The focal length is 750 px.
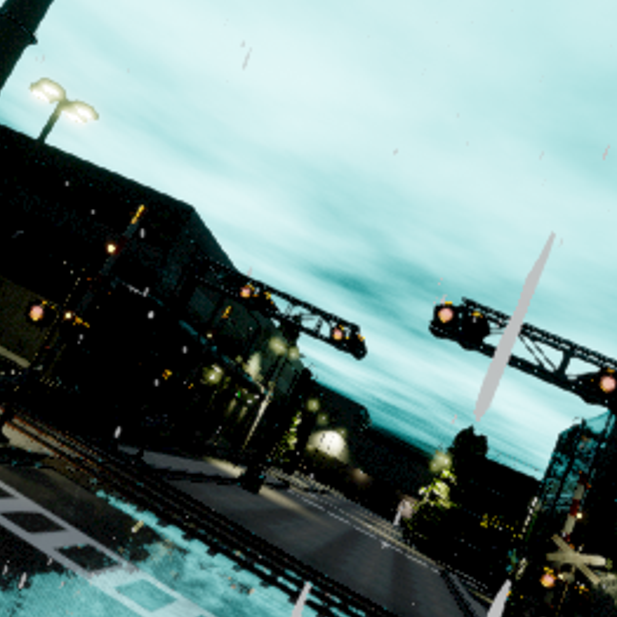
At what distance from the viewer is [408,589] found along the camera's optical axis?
42.0 m

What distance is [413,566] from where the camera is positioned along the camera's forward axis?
60601 millimetres

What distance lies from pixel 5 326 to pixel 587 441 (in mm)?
43786

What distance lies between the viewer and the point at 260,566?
23.9 metres

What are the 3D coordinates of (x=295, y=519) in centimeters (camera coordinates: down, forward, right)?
(1247, 4748, -111)

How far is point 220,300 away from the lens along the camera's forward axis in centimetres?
4432

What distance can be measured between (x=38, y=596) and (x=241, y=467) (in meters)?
53.3

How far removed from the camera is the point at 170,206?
1340 inches

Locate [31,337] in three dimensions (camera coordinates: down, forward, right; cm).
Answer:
(111, 2847, -1078)

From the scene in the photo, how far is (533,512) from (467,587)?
8505 mm

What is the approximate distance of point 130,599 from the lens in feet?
46.8

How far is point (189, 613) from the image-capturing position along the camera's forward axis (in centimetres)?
1548

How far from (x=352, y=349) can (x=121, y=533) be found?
1326 cm

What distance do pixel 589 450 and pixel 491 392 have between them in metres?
58.7

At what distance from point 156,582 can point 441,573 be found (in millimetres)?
56821

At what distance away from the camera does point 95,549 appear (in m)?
16.2

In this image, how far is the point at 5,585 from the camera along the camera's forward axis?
11.5 m

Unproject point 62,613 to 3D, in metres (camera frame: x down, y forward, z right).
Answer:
(4.57, 11.72, -3.79)
